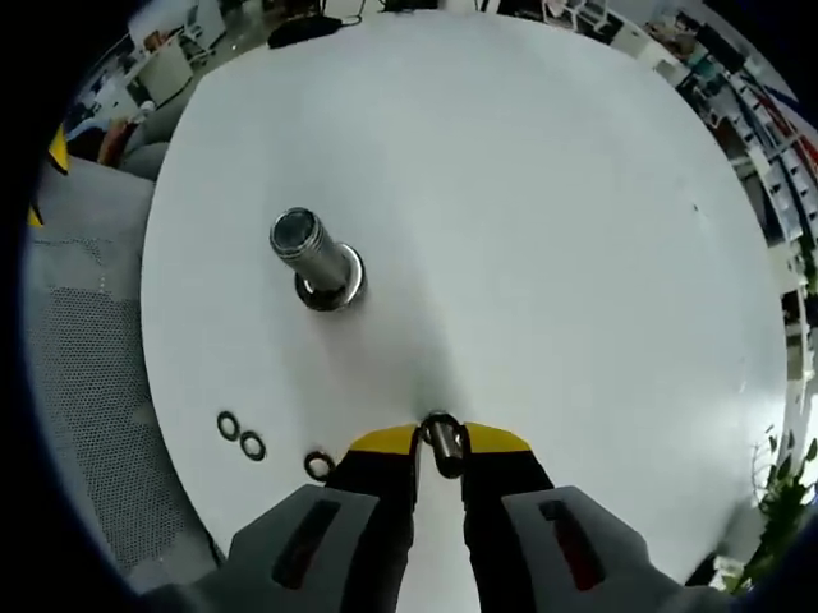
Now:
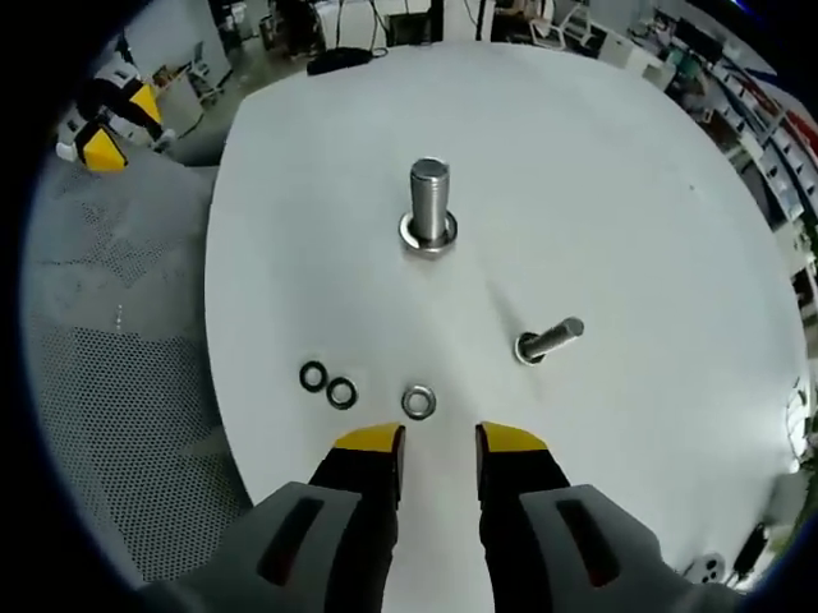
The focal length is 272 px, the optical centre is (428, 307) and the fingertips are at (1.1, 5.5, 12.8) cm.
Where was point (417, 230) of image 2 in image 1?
[312, 283]
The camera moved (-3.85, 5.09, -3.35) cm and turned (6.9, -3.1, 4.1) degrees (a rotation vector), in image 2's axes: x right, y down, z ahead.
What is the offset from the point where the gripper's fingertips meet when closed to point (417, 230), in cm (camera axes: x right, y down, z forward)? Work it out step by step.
Same point in image 1: (312, 283)
Lens distortion: small
With the camera's turn undone = (312, 283) rotated by (-6.9, 3.1, -4.1) degrees = (329, 324)
Disparity in y = 324 - 230 = 94 px
Pixels from centre = 324 - 307 = 17 px
Depth = (focal length * move down - pixels from centre * move ahead) / disparity = (272 * 5.09 - 17 * (-3.35)) / 94 = (1384.48 - (-56.95)) / 94 = 1441.43 / 94 = 15.3 cm
Right of the camera ≈ -0.7 cm
Down from the camera ≈ -4.5 cm
From the fingertips = (right, down, depth) - fingertips = (-0.7, -4.5, 15.3) - (1.1, 5.5, 12.8) = (-1.8, -10.0, 2.5) cm
Between the fingers? no
